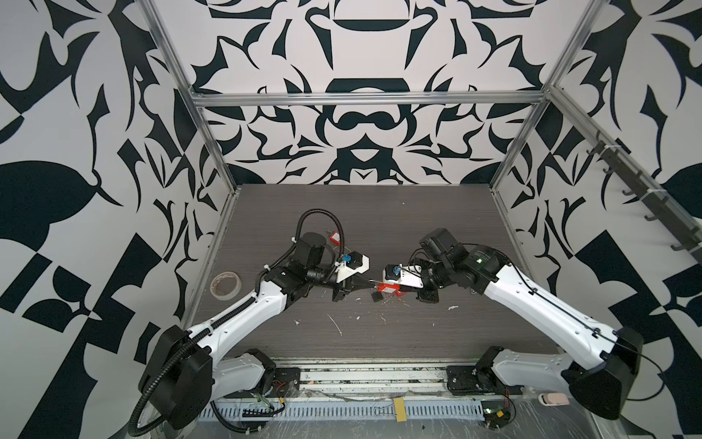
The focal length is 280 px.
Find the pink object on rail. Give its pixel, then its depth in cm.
(557, 398), 70.5 cm
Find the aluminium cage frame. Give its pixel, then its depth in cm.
(544, 95), 93.9 cm
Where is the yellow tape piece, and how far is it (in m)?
(401, 415), 0.698 m
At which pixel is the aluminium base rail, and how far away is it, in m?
(291, 393), 0.731 m
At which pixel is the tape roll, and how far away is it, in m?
(225, 286), 0.932 m
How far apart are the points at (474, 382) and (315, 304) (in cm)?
50.2
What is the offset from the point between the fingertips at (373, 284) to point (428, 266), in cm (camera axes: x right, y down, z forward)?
12.5, -5.9, -6.7
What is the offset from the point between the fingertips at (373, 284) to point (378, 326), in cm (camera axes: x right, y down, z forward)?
2.6, 16.6, 14.0
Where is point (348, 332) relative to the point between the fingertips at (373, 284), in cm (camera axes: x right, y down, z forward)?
-6.4, 17.7, 12.6
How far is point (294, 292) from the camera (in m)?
0.589
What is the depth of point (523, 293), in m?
0.472
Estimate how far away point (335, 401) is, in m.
0.726
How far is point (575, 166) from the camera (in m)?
0.840
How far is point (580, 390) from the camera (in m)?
0.437
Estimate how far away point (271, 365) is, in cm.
66.3
